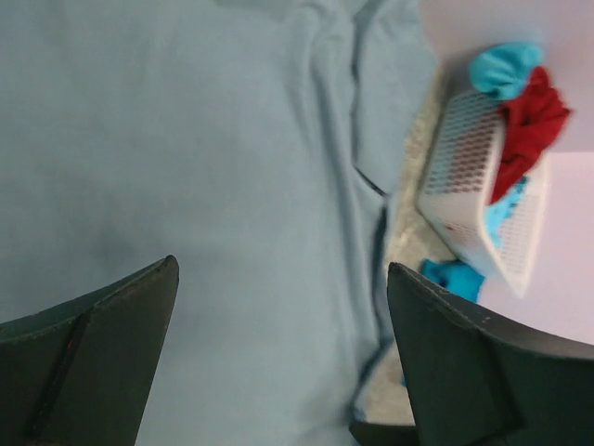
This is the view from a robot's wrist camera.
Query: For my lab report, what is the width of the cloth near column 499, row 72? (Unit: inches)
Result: About 2.6 in.
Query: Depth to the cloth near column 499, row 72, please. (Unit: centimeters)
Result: I'd say 46.3 cm.
